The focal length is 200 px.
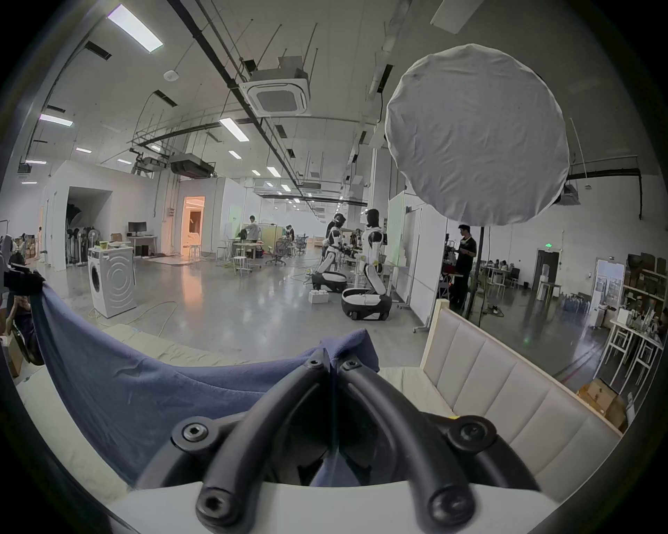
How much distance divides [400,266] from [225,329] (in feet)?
9.89

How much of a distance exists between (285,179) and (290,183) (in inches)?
11.88

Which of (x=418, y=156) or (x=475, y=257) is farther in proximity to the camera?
(x=475, y=257)

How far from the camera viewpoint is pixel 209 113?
10.739ft

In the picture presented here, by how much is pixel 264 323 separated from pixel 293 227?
4776mm

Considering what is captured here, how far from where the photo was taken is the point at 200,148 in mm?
5128

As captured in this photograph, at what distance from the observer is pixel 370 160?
607.1cm

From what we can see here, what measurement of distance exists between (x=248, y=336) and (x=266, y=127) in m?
5.35

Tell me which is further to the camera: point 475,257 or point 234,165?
point 234,165

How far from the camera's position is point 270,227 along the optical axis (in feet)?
20.59

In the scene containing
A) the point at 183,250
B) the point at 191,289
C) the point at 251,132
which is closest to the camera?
the point at 191,289

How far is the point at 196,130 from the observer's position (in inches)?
136.26

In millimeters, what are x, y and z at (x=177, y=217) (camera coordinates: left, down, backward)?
(5697, -1835, -5586)

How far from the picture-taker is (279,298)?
342.5 cm

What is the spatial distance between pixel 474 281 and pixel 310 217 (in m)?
6.18

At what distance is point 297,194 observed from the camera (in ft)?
22.29

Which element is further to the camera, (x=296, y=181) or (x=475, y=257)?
(x=296, y=181)

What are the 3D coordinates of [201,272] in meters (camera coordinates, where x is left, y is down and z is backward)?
(3.534, 0.123, -4.510)

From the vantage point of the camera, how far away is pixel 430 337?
89.5 centimetres

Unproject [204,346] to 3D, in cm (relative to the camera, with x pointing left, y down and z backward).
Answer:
(135.6, 82.2, -167.1)

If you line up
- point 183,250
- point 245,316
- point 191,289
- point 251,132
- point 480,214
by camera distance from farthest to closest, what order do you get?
point 183,250
point 251,132
point 191,289
point 245,316
point 480,214

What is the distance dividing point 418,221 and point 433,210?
658 millimetres

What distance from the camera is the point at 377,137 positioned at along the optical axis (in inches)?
156.91
